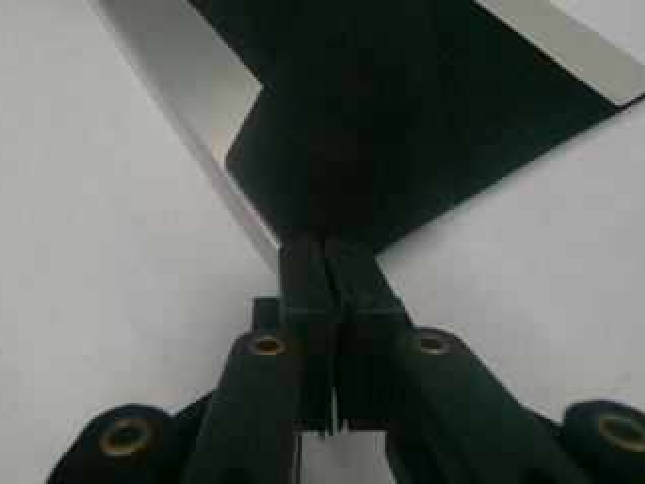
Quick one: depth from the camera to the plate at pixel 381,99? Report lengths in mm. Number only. 150
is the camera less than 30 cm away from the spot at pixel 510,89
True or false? True
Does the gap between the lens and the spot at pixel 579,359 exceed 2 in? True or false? True
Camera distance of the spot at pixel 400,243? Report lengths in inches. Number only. 4.5
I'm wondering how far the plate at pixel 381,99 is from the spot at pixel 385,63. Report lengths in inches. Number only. 0.9
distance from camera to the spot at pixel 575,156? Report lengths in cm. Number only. 15.3
